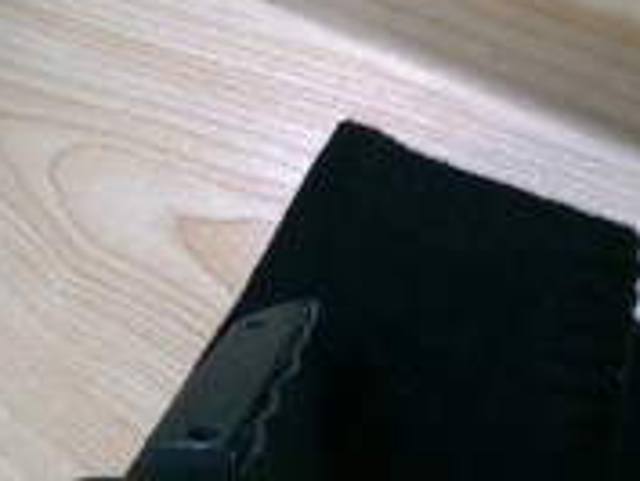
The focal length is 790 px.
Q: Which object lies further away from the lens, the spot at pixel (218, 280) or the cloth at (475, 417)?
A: the spot at pixel (218, 280)
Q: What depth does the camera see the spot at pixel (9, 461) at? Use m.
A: 0.179 m
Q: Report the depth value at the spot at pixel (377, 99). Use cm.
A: 17.0 cm
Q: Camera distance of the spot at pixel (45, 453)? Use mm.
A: 176 mm
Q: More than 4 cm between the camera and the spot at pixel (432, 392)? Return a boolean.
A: true
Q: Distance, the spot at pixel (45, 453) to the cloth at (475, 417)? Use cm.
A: 12.2 cm
